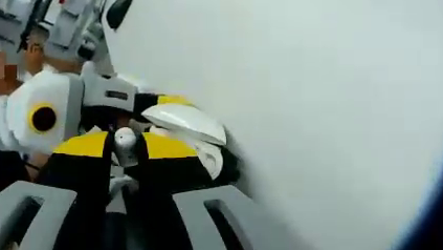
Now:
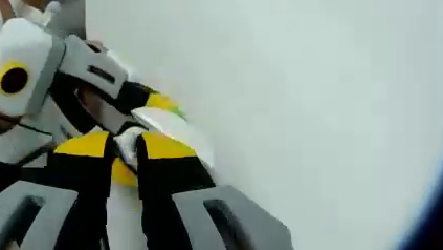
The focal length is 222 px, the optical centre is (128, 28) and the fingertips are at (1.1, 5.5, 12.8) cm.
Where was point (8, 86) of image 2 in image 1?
[40, 125]
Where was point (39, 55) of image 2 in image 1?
[60, 92]
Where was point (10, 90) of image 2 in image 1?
[43, 128]
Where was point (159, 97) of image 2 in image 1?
[168, 97]
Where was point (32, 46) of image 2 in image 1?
[55, 88]
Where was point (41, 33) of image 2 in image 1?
[59, 76]
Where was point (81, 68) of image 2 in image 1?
[100, 96]
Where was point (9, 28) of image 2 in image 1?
[33, 79]
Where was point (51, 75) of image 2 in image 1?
[78, 109]
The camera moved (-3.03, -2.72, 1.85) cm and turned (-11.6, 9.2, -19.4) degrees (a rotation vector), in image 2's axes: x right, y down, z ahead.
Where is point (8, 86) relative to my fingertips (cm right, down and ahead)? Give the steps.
Match in image 1: (40, 125)
Lens distortion: noticeable, but triangulation still works here
With the camera's turn undone = (40, 125) rotated by (11.6, -9.2, 19.4) degrees = (-19, 41)
Disparity in y = 41 - 86 = -45 px
Pixels from centre = 41 - 28 = 13 px
Depth = (focal length × move down - pixels from centre × move ahead) / disparity = (222 × (-2.72) - 13 × 1.85) / (-45) = (-603.84 - 24.05) / (-45) = -627.89 / (-45) = 14.0 cm
Right of the camera ≈ -8.6 cm
Down from the camera ≈ 4.2 cm
From the fingertips = (right, down, depth) - fingertips = (-8.6, 4.2, 14.0) - (1.1, 5.5, 12.8) = (-9.7, -1.3, 1.2) cm
Is that point where the fingertips would close? no
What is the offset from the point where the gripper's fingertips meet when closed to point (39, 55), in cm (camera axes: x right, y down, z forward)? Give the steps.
Match in image 1: (60, 92)
Lens distortion: small
With the camera's turn undone = (60, 92) rotated by (11.6, -9.2, 19.4) degrees = (11, 16)
Disparity in y = 16 - 55 = -39 px
Pixels from centre = 16 - 28 = -12 px
Depth = (focal length × move down - pixels from centre × move ahead) / disparity = (222 × (-2.72) - (-12) × 1.85) / (-39) = (-603.84 - (-22.2)) / (-39) = -581.64 / (-39) = 14.9 cm
Right of the camera ≈ -6.4 cm
Down from the camera ≈ 1.9 cm
From the fingertips = (right, down, depth) - fingertips = (-6.4, 1.9, 14.9) - (1.1, 5.5, 12.8) = (-7.5, -3.6, 2.1) cm
Is that point where the fingertips would close? no
